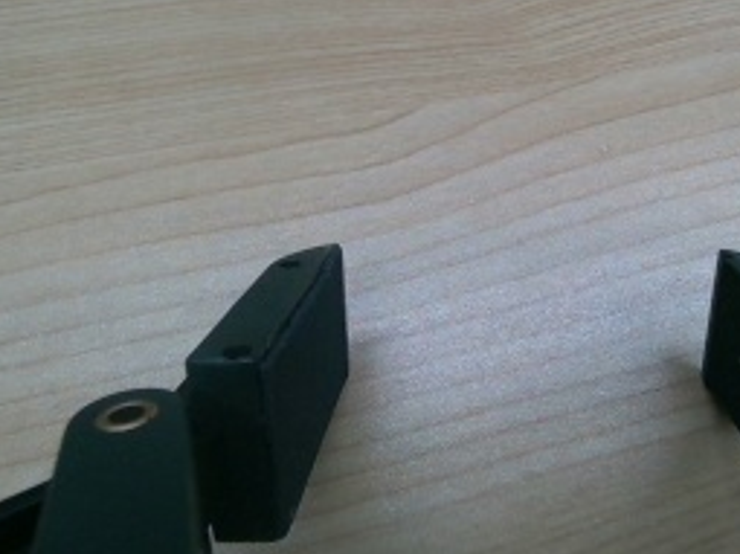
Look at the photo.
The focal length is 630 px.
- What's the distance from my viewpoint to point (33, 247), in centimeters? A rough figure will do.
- 13 cm, roughly.
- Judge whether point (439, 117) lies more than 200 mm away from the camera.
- no
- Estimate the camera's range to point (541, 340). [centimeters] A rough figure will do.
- I'd say 11 cm.
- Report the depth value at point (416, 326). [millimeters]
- It's 116 mm away.
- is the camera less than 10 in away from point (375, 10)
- yes
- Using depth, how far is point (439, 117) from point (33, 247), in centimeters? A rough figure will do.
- Somewhere around 9 cm.
